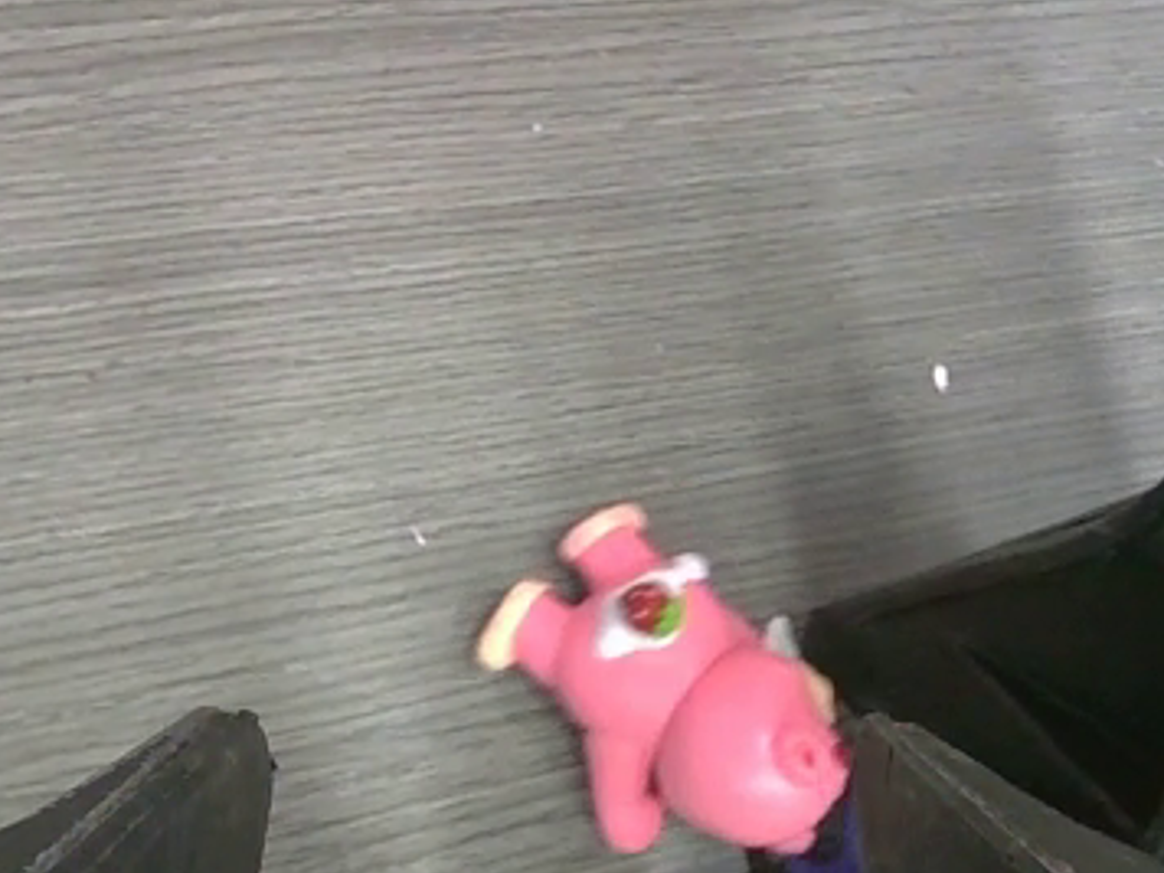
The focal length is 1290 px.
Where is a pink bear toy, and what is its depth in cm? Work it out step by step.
Pixel: (707, 724)
Edge pixels: (530, 579), (807, 849)
Span in the image = √((807 - 530)² + (849 - 579)²) = 387 px
Actual span ≈ 6.6 cm
Distance from the camera = focal length × actual span / span in the image = 1290 × 6.6 / 387 = 22.0 cm
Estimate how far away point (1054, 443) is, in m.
0.270
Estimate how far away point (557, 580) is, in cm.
23.6
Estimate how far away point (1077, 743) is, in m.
0.188
